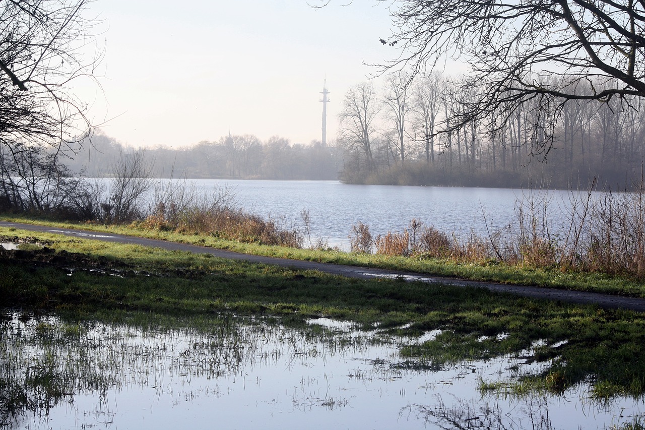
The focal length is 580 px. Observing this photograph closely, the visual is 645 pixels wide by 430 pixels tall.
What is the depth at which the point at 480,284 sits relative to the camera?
12.6 metres

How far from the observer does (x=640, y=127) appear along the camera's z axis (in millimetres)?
64875

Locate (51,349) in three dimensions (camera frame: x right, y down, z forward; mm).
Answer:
(-3227, 1600, 6934)

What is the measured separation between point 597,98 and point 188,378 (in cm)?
944

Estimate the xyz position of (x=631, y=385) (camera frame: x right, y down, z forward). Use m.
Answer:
(3.14, 1.73, 5.93)

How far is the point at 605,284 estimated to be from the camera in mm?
12344

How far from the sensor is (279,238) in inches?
888

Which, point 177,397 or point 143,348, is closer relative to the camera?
point 177,397

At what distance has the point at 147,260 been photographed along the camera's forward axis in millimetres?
14484

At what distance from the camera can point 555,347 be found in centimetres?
746

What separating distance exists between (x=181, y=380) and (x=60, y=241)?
1334 centimetres

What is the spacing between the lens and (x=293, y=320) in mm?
8836

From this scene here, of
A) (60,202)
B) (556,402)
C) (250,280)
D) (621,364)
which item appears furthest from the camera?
(60,202)

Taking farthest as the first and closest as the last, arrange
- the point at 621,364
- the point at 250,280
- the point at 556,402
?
1. the point at 250,280
2. the point at 621,364
3. the point at 556,402

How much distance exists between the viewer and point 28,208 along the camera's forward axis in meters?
31.2

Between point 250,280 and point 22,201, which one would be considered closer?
point 250,280

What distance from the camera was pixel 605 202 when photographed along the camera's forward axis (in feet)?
48.2

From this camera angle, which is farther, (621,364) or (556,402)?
(621,364)

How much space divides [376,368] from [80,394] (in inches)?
123

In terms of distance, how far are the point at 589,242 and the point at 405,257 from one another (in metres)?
5.06

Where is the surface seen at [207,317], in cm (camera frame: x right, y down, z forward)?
(-173, 155, 882)

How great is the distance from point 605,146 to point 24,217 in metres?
59.8

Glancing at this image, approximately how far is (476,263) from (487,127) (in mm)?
4753
